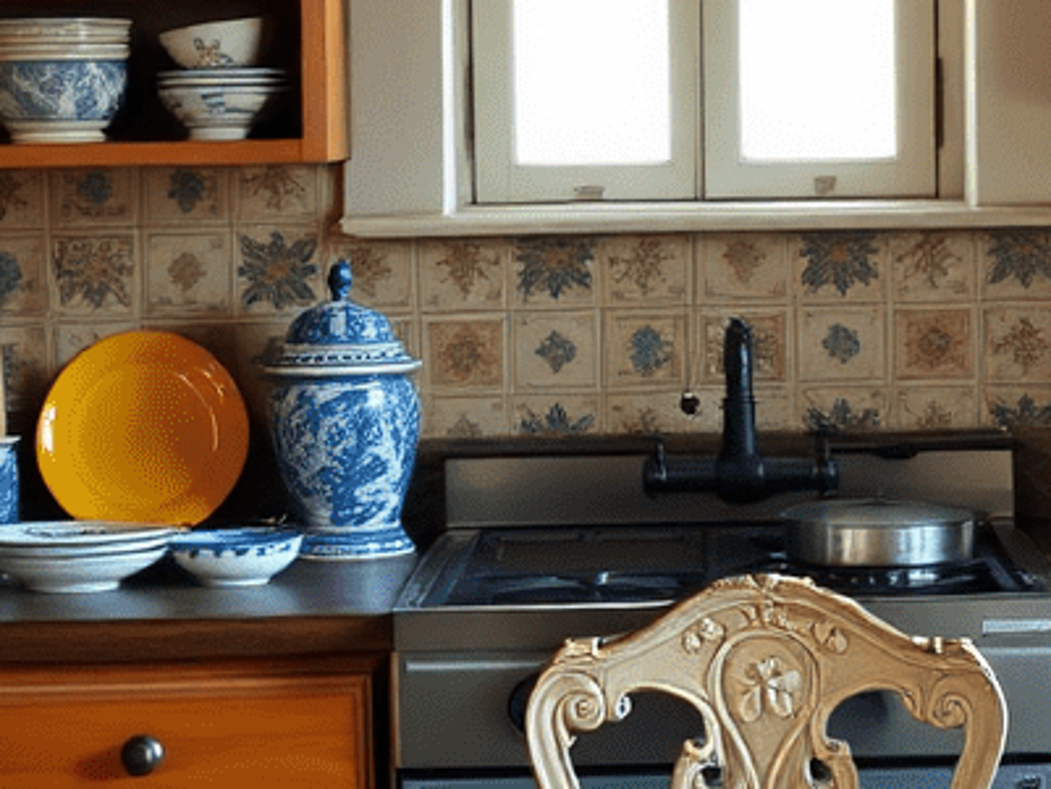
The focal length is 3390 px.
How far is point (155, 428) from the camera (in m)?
4.00
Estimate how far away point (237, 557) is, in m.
3.60
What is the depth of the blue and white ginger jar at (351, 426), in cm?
380.9
